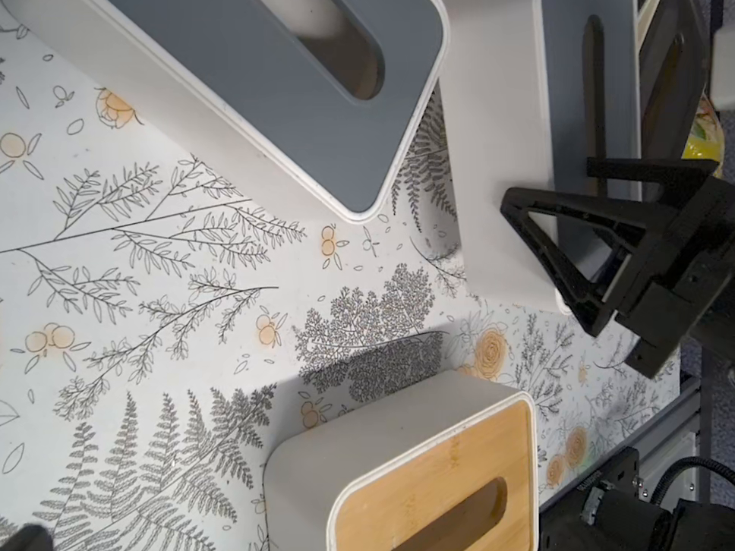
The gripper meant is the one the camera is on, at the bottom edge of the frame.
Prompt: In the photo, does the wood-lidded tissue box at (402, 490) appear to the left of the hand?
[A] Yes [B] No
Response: B

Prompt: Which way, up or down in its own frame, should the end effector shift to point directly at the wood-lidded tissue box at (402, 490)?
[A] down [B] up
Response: A

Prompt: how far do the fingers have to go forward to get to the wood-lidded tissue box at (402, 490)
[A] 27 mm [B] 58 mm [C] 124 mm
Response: C

